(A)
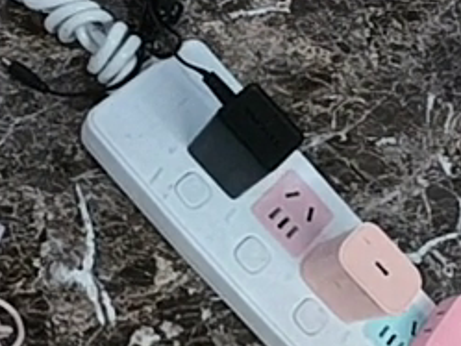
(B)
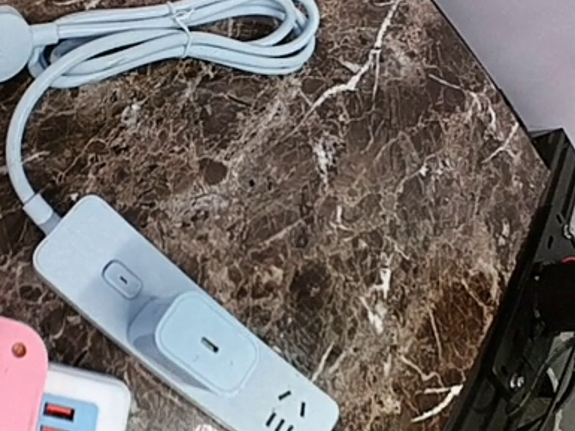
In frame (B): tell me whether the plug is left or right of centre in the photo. Left
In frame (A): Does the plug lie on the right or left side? Right
